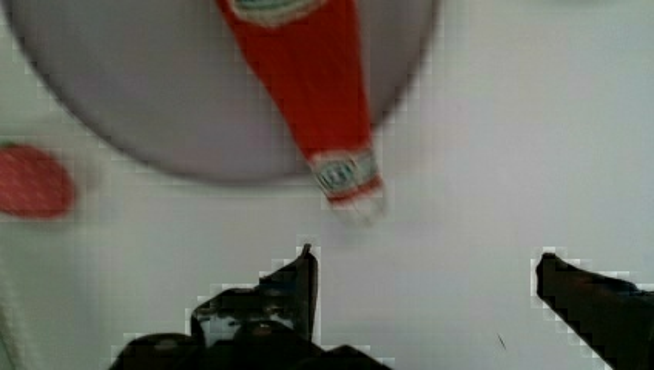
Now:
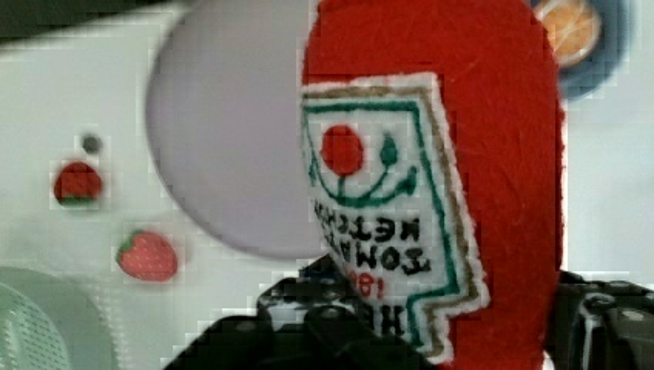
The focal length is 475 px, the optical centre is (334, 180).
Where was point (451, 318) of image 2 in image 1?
moved
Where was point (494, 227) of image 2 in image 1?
moved
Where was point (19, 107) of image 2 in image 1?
out of view
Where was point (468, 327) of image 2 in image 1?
moved
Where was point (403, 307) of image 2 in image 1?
moved
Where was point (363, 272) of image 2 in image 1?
moved
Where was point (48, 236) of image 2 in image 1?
out of view
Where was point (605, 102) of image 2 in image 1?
out of view
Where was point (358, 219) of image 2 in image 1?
moved
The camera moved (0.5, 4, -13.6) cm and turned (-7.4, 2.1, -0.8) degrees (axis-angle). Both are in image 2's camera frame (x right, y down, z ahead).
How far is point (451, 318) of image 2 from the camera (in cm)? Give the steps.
In image 1: it moved, so can't triangulate
Depth ≈ 11.6 cm
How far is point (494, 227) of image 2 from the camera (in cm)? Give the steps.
In image 1: it moved, so can't triangulate
Depth ≈ 10.8 cm
